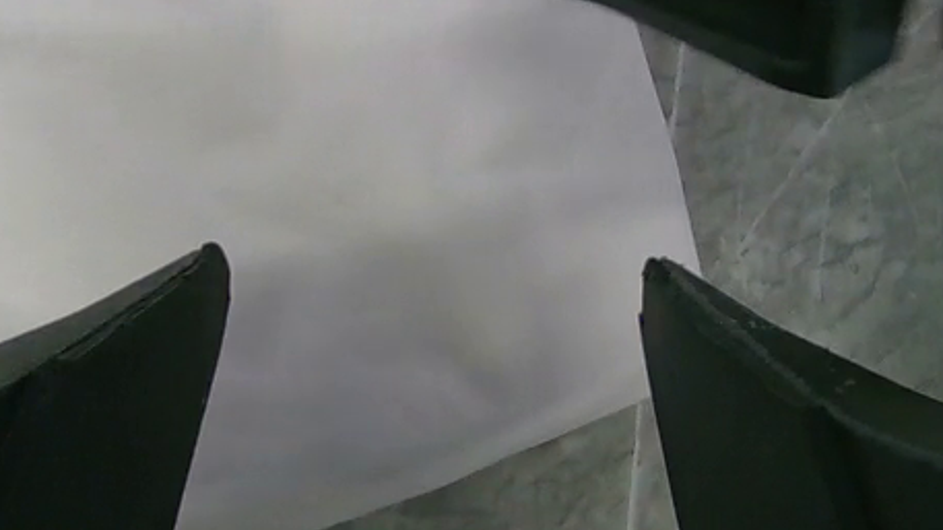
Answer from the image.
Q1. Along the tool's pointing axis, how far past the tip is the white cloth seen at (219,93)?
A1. 0.070 metres

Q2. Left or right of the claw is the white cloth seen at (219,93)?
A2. Left

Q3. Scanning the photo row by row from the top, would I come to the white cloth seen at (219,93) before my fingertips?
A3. Yes

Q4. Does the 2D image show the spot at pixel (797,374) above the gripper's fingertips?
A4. No

